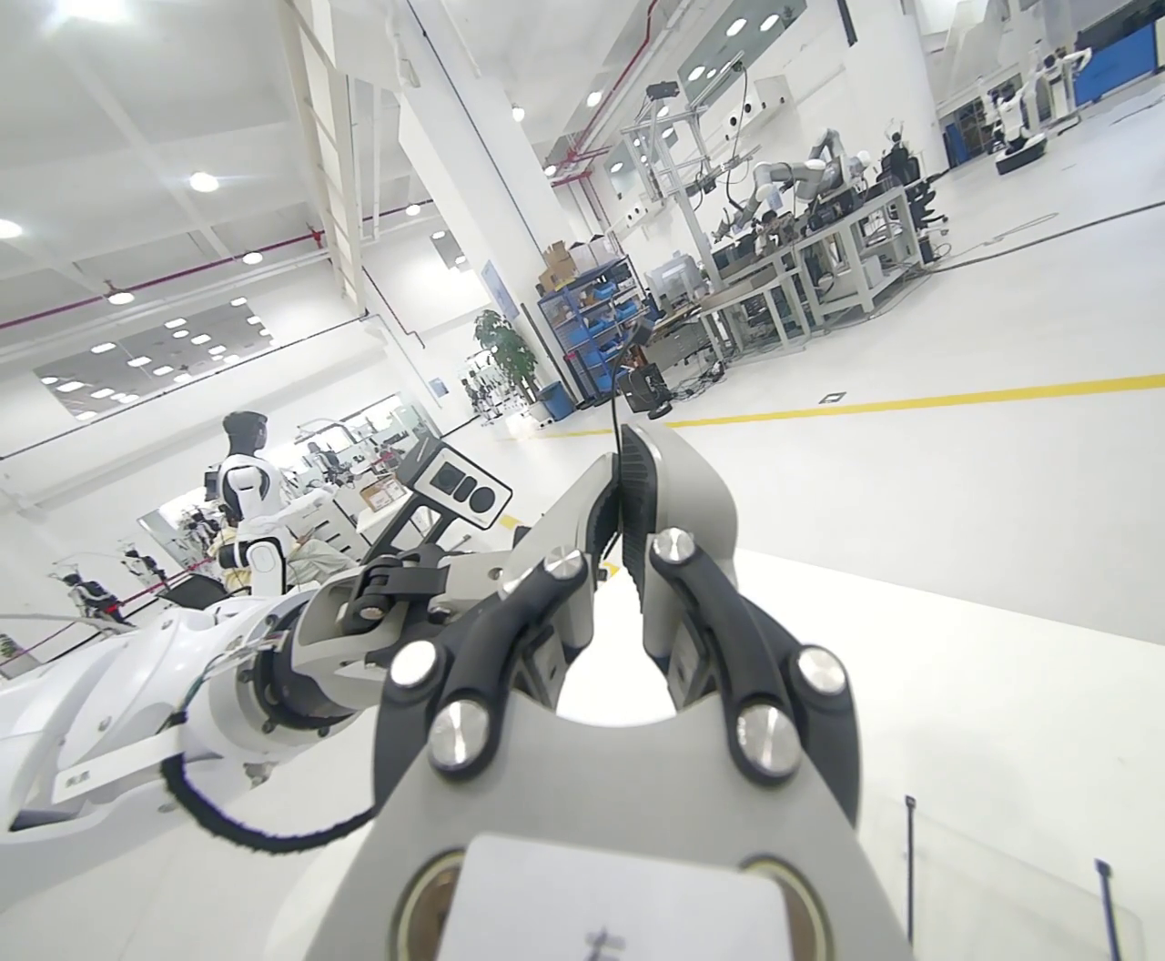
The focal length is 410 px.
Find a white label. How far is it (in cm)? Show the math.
Position in the image: (528, 899)
Edges: (454, 897), (782, 897)
Apparent span = 782 - 454 = 328 px
Actual span ~ 3.5 cm
Distance = focal length * actual span / apparent span = 410 * 3.5 / 328 = 4.4 cm
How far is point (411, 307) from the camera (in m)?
6.481
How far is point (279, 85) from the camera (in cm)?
418.7
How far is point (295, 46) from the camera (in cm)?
384.6
